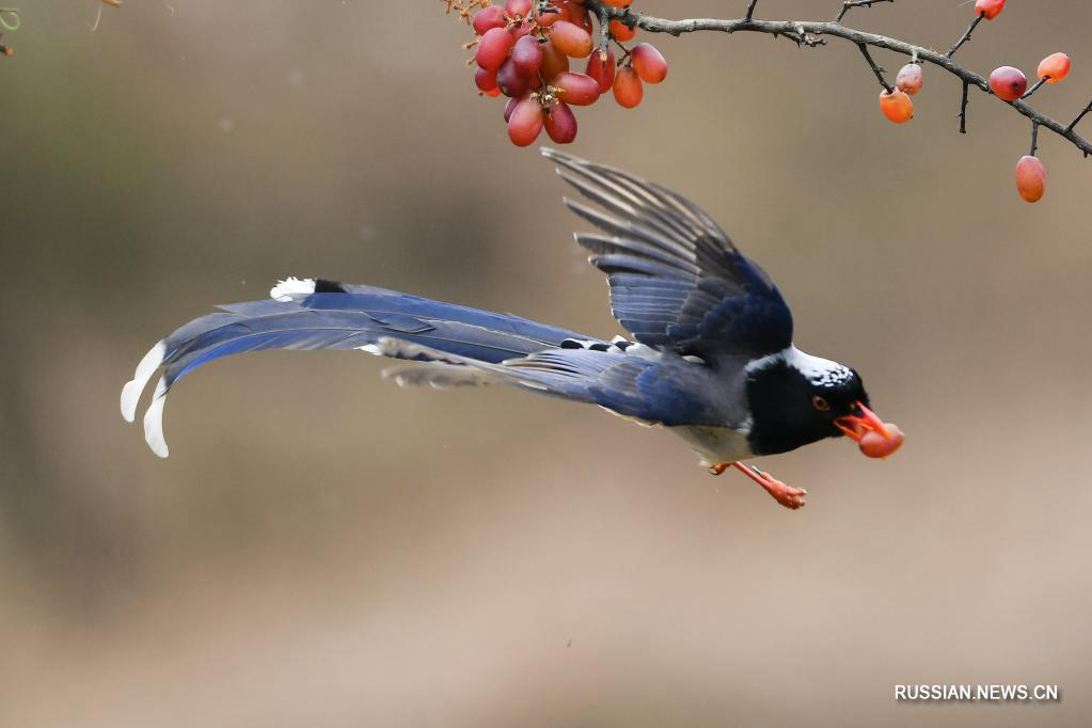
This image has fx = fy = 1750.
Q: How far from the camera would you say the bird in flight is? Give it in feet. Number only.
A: 4.4
